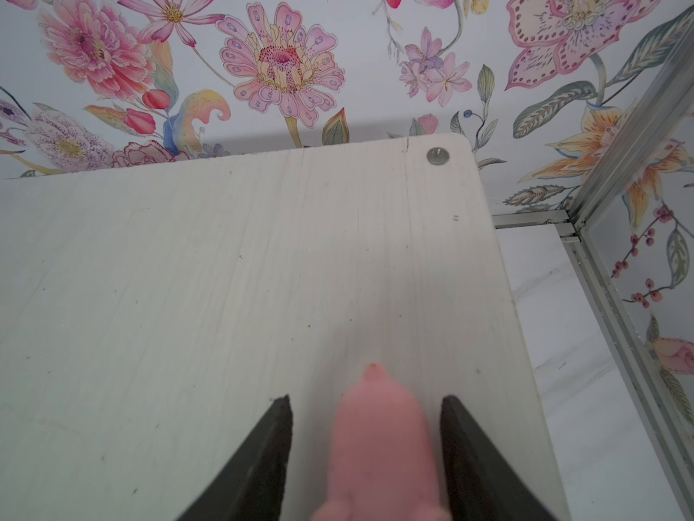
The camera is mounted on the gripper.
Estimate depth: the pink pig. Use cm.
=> Its depth is about 7.3 cm.
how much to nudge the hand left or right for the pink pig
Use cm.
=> My estimate is 0.5 cm right.
